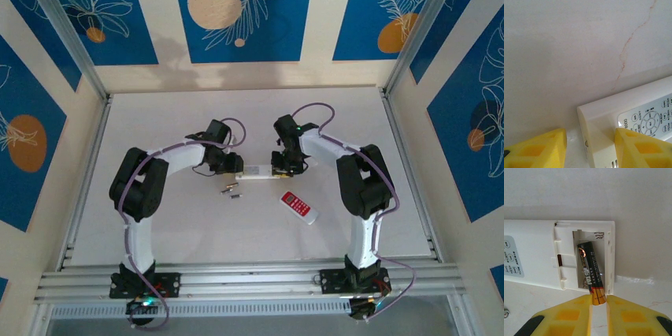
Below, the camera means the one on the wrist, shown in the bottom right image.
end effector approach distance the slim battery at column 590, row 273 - 0.007 m
